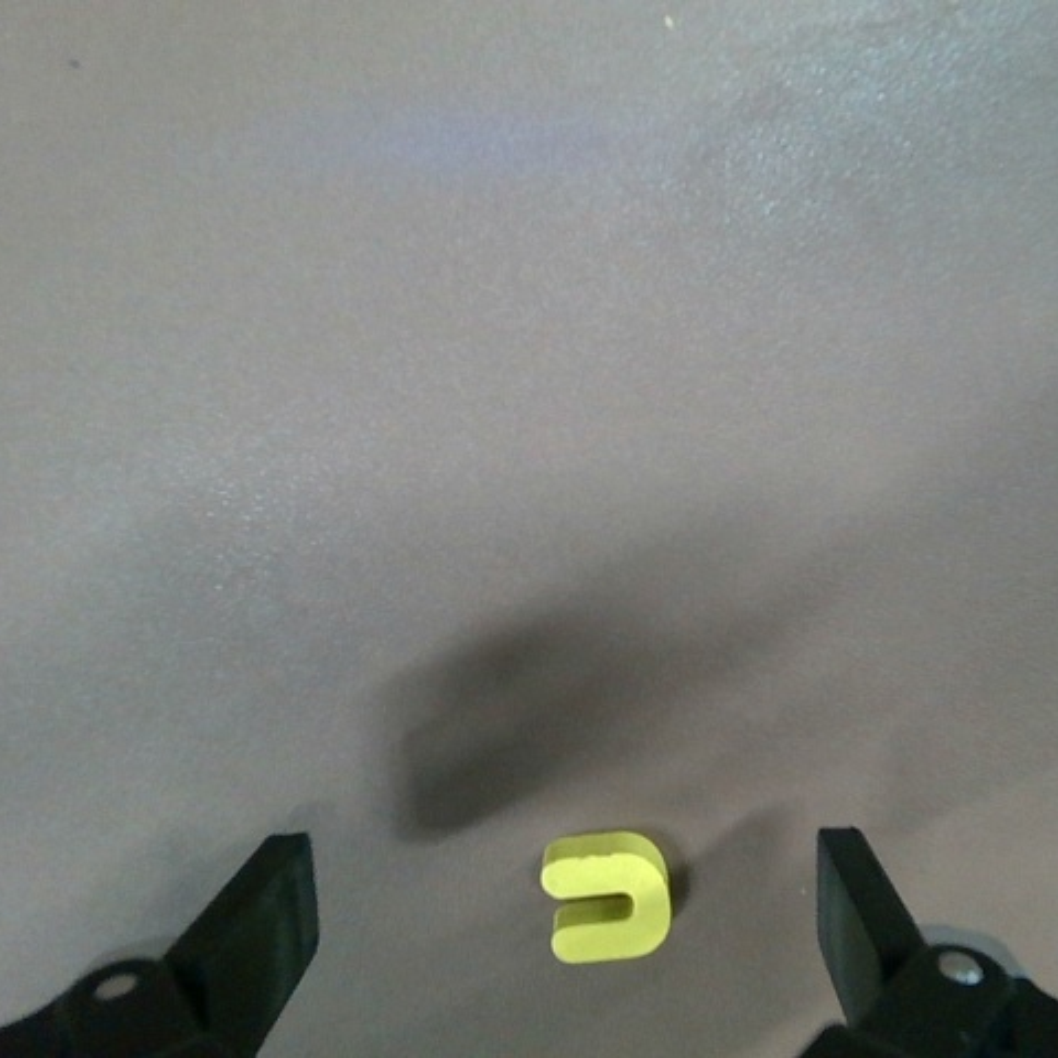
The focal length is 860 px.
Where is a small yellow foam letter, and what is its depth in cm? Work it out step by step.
Location: (607, 876)
Endpoints: (599, 835), (614, 959)
Size in pixels = √((614 − 599)² + (959 − 835)²) = 125 px
True size ≈ 2.5 cm
Depth = focal length × true size / size in pixels = 860 × 2.5 / 125 = 17.2 cm
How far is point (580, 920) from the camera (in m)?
0.166
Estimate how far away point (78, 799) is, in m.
0.170
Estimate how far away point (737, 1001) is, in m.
0.177
